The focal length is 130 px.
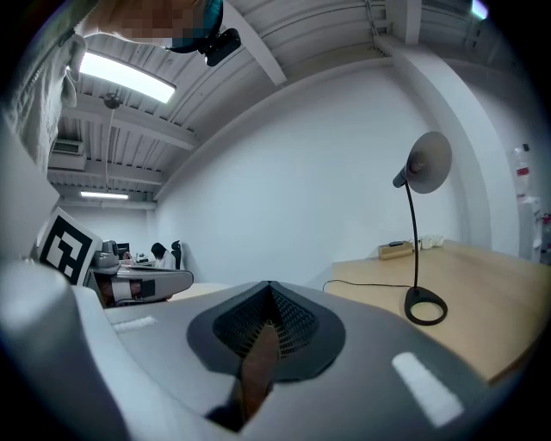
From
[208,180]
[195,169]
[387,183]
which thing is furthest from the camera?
[195,169]

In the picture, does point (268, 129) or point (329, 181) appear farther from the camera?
point (268, 129)

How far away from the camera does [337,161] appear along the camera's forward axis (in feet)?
3.225

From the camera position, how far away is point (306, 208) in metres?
1.122

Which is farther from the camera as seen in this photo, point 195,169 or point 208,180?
point 195,169

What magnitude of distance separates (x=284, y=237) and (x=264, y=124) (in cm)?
128.8

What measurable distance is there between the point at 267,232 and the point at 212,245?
0.962 m

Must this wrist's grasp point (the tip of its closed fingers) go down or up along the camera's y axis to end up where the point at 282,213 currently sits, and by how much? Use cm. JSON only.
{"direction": "up", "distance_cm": 10.7}

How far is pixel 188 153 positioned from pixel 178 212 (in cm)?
115.5

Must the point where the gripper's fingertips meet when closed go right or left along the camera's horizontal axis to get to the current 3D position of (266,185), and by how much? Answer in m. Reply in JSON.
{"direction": "left", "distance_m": 0.068}

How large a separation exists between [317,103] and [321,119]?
0.216m

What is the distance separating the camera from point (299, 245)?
3.787ft

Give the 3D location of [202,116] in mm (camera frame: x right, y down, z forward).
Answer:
(-1099, -1584, 1559)

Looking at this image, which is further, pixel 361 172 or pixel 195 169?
pixel 195 169

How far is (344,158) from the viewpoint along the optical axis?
3.120 ft

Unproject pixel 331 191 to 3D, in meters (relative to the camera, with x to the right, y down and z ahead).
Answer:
(0.476, -0.226, 1.018)

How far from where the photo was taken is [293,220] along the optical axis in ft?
3.868

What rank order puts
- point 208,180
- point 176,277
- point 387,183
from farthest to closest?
point 208,180, point 387,183, point 176,277

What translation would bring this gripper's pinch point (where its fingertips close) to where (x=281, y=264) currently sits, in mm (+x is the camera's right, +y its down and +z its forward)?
(87, 400, 1129)

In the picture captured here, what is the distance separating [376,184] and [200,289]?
157.5 centimetres

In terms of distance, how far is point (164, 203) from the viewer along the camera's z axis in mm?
2710

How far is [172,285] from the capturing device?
12.8 centimetres

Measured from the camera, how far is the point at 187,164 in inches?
81.86

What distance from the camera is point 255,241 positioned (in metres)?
1.383

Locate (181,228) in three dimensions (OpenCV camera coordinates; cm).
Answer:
(-180.5, 19.2, 222.6)

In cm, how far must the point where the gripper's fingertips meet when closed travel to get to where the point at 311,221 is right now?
104.8

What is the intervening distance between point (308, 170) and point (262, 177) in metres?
0.492
